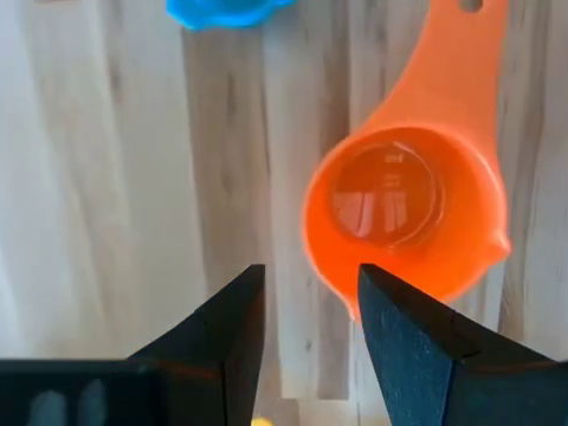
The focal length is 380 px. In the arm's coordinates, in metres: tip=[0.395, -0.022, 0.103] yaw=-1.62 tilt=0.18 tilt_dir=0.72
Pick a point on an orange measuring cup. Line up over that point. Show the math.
Orange measuring cup: at (406, 208)
Where the gripper would land: (323, 221)
Error right in the picture ~ 0.045 m
Error up in the picture ~ 0.000 m
Picture right, in the arm's axes = (cos(yaw), sin(yaw)) = (cos(-1.62), sin(-1.62)) = (-0.049, -0.999)
Picture up, in the arm's axes = (-sin(yaw), cos(yaw)) = (0.999, -0.049)
Move = error right * picture right + error up * picture up = 0.045 * (-0.049, -0.999) + 0.000 * (0.999, -0.049) = (-0.002, -0.045) m
New position = tip + move = (0.395, -0.022) + (-0.002, -0.045) = (0.393, -0.067) m
Length of the move = sqrt((-0.002)**2 + (-0.045)**2) = 0.045 m
Lined up already (within 0.02 m)? 0.045 >= 0.02, so no
